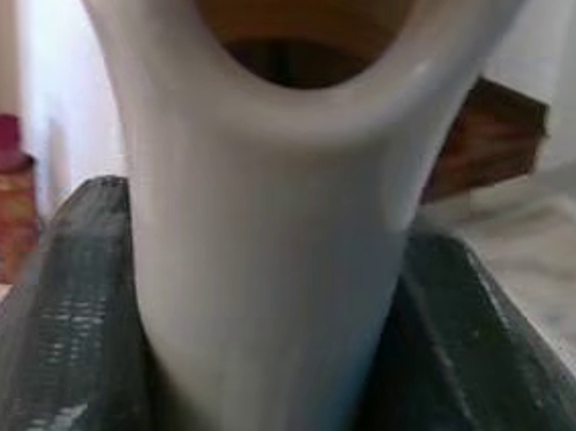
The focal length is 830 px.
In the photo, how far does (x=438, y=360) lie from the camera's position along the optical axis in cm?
6.9

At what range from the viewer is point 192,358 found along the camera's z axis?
6.5 cm

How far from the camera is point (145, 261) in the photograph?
0.209ft

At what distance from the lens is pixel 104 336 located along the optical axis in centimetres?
6.3

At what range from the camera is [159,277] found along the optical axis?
6.3 centimetres

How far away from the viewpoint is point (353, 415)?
0.076 meters

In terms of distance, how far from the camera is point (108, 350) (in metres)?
0.062

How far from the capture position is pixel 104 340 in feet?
0.207

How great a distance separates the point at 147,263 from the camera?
6.4 cm
